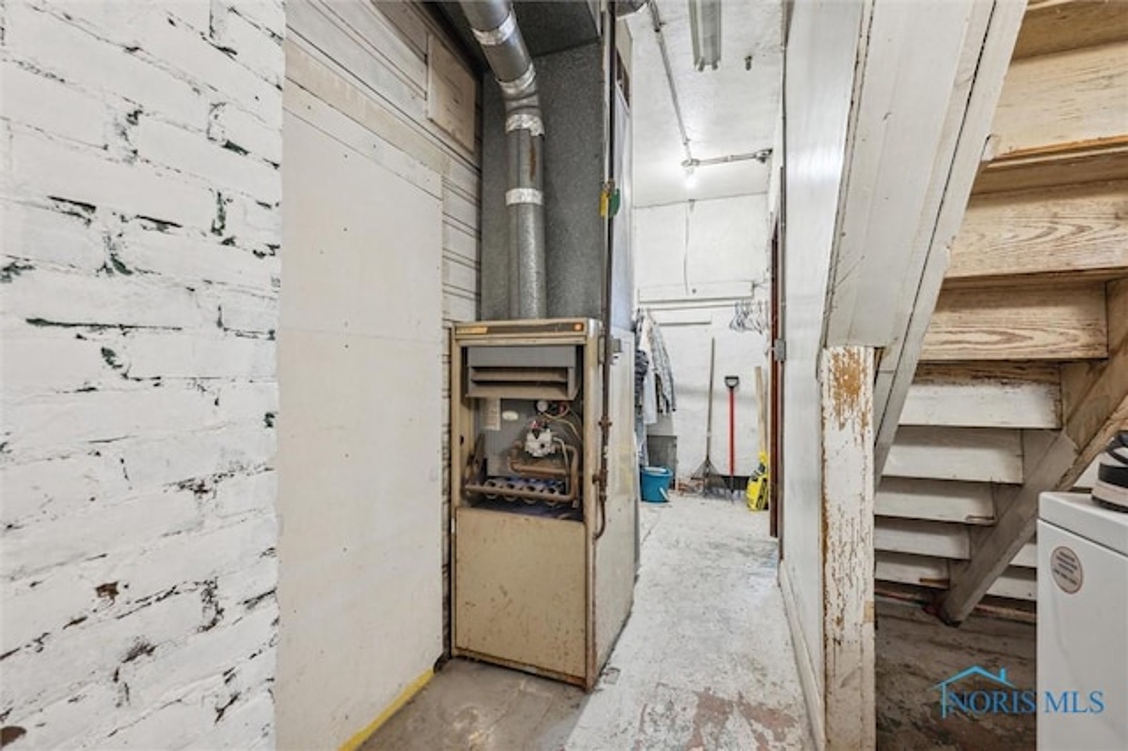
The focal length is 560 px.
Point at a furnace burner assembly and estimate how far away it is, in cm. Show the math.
Location: (531, 459)
Edges: (471, 499), (582, 422)
Apparent size = √((582 - 471)² + (499 - 422)²) = 135 px
True size ≈ 46.0 cm
Depth = focal length · true size / apparent size = 560 · 46.0 / 135 = 190.8 cm
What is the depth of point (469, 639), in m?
1.861
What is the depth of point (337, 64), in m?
1.450
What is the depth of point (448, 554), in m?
1.883
